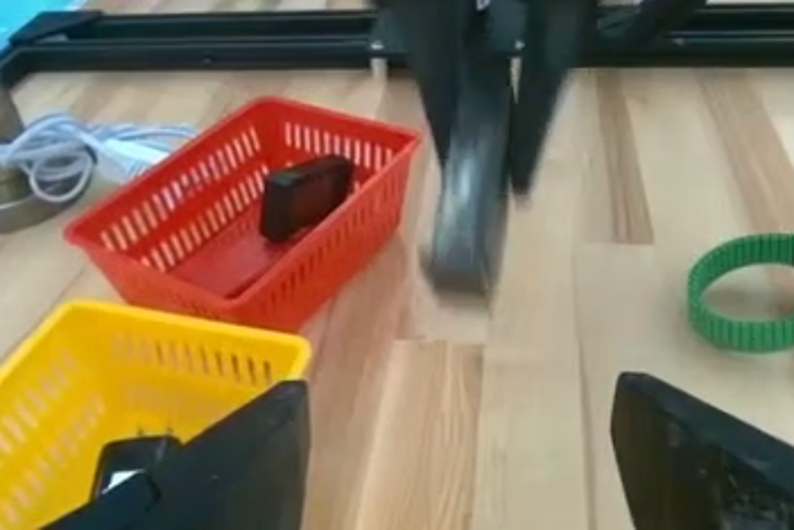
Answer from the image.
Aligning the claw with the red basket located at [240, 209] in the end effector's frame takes 10.7 centimetres left and 5.1 centimetres down.
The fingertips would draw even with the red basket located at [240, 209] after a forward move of 32.4 centimetres.
